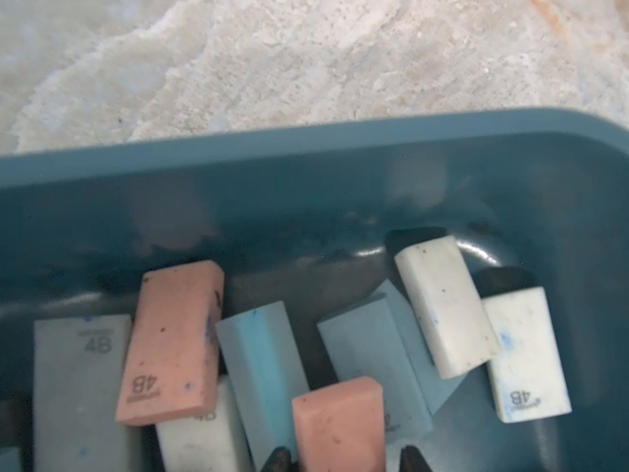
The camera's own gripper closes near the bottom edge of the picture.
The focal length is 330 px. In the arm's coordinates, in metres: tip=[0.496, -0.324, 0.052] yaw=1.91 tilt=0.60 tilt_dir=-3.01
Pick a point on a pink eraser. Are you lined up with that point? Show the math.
Pink eraser: pixel (171, 367)
Spot straight below the gripper: (347, 458)
Offset right in the image ≈ -0.050 m
Offset up in the image ≈ 0.025 m
Image right, in the arm's axes = (cos(yaw), sin(yaw)) = (cos(1.91), sin(1.91)) = (-0.333, 0.943)
Image up, in the arm's axes = (-sin(yaw), cos(yaw)) = (-0.943, -0.333)
Move = offset right × image right + offset up × image up = -0.050 × (-0.333, 0.943) + 0.025 × (-0.943, -0.333) = (-0.007, -0.055) m
New position = tip + move = (0.496, -0.324) + (-0.007, -0.055) = (0.489, -0.379) m
Distance to move = √((-0.007)² + (-0.055)²) = 0.055 m
Lined up (within 0.02 m)? 0.055 ≥ 0.02, so no
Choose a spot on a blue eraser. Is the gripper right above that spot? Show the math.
Blue eraser: pixel (256, 338)
Spot straight below the gripper: (347, 458)
Offset right in the image ≈ -0.027 m
Offset up in the image ≈ 0.032 m
Image right, in the arm's axes = (cos(yaw), sin(yaw)) = (cos(1.91), sin(1.91)) = (-0.333, 0.943)
Image up, in the arm's axes = (-sin(yaw), cos(yaw)) = (-0.943, -0.333)
Move = offset right × image right + offset up × image up = -0.027 × (-0.333, 0.943) + 0.032 × (-0.943, -0.333) = (-0.021, -0.036) m
New position = tip + move = (0.496, -0.324) + (-0.021, -0.036) = (0.475, -0.360) m
Distance to move = √((-0.021)² + (-0.036)²) = 0.042 m
Lined up (within 0.02 m)? 0.042 ≥ 0.02, so no
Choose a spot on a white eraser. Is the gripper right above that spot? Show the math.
White eraser: pixel (528, 384)
Spot straight below the gripper: (347, 458)
Offset right in the image ≈ 0.070 m
Offset up in the image ≈ 0.015 m
Image right, in the arm's axes = (cos(yaw), sin(yaw)) = (cos(1.91), sin(1.91)) = (-0.333, 0.943)
Image up, in the arm's axes = (-sin(yaw), cos(yaw)) = (-0.943, -0.333)
Move = offset right × image right + offset up × image up = 0.070 × (-0.333, 0.943) + 0.015 × (-0.943, -0.333) = (-0.037, 0.061) m
New position = tip + move = (0.496, -0.324) + (-0.037, 0.061) = (0.459, -0.263) m
Distance to move = √((-0.037)² + 0.061²) = 0.071 m
Lined up (within 0.02 m)? 0.071 ≥ 0.02, so no
